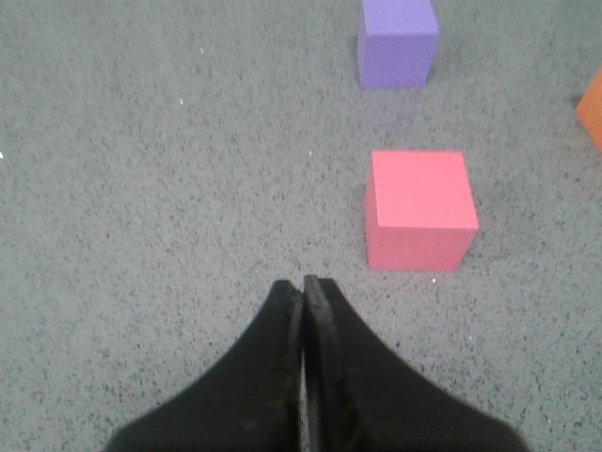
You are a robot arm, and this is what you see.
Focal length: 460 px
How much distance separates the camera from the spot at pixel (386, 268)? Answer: 0.326 m
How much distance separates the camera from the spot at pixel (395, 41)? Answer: 0.394 m
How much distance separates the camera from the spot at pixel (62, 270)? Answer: 0.334 m
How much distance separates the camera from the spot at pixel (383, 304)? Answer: 0.313 m
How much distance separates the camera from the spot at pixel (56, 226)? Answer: 0.356 m
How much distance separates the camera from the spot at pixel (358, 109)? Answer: 0.421 m
